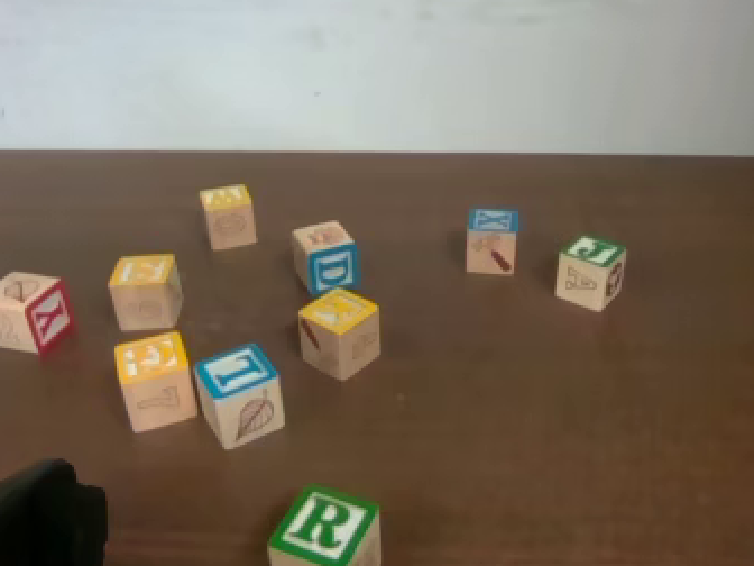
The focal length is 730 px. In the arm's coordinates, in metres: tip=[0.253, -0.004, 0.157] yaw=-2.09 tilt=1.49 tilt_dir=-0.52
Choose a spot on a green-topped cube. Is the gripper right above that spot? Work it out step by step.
Green-topped cube: pixel (593, 259)
Spot straight below the gripper: below the picture
Error right in the picture ~ 0.087 m
Error up in the picture ~ 0.296 m
Picture right, in the arm's axes = (cos(yaw), sin(yaw)) = (cos(-2.09), sin(-2.09)) = (-0.496, -0.868)
Picture up, in the arm's axes = (-sin(yaw), cos(yaw)) = (0.868, -0.496)
Move = error right * picture right + error up * picture up = 0.087 * (-0.496, -0.868) + 0.296 * (0.868, -0.496) = (0.214, -0.222) m
Target = tip + move = (0.253, -0.004) + (0.214, -0.222) = (0.467, -0.226) m
Distance to move = sqrt(0.214**2 + (-0.222)**2) = 0.308 m
Lined up (within 0.02 m)? 0.308 >= 0.02, so no
